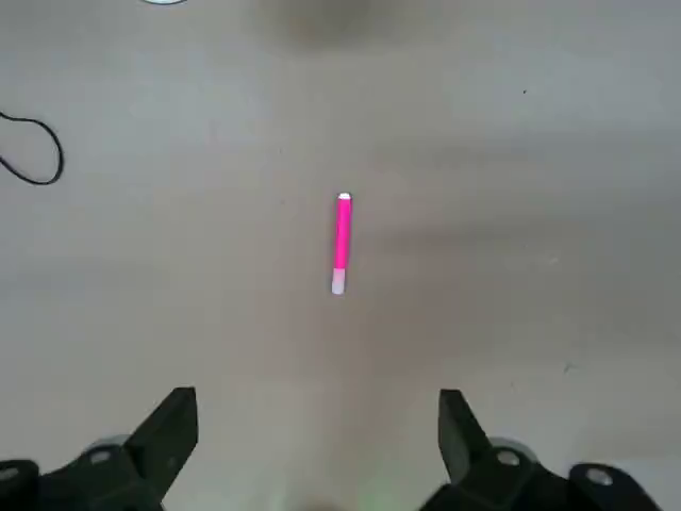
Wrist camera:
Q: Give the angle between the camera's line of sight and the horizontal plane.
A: 73 deg
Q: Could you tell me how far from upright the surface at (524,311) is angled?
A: 90 deg
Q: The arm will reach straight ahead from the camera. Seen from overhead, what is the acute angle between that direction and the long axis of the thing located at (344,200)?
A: 8 deg
